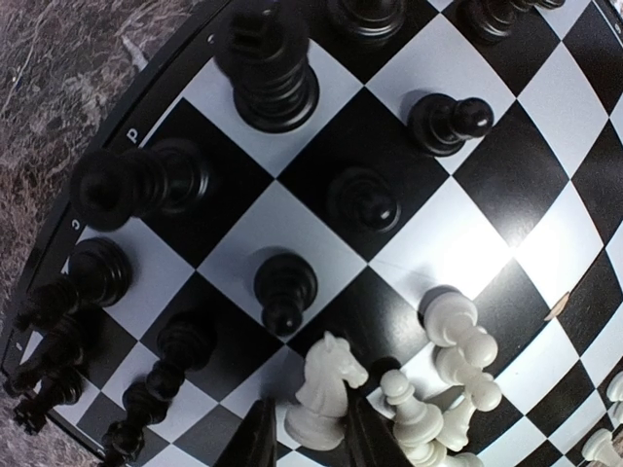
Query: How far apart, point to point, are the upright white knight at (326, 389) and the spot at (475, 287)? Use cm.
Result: approximately 5 centimetres
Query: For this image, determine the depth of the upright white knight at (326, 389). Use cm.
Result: approximately 8 centimetres
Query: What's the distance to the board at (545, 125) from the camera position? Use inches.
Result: approximately 3 inches
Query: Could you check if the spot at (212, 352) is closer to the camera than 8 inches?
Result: yes
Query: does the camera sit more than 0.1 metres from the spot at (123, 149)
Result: no
